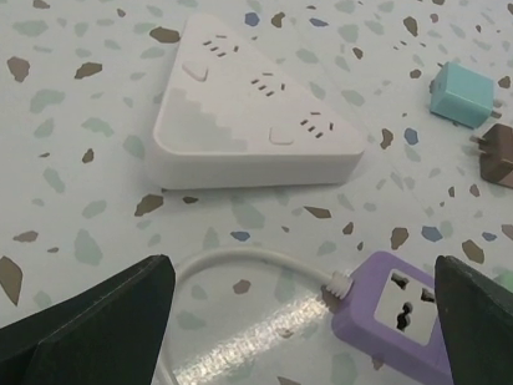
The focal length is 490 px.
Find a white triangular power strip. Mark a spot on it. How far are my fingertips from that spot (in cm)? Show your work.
Where the fingertips would meet: at (302, 267), depth: about 14.8 cm
White triangular power strip: at (237, 123), depth: about 28.1 cm
Ahead = object depth - fingertip depth = 28.1 - 14.8 = 13.3 cm
Right of the fingertips: about -4.5 cm
Down from the fingertips: about -6.1 cm
Distance = sqrt(ahead^2 + right^2 + down^2) = sqrt(13.3^2 + (-4.5)^2 + (-6.1)^2) = 15.3 cm
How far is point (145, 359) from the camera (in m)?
0.12
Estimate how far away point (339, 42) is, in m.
0.40
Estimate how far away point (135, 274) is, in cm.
12.3
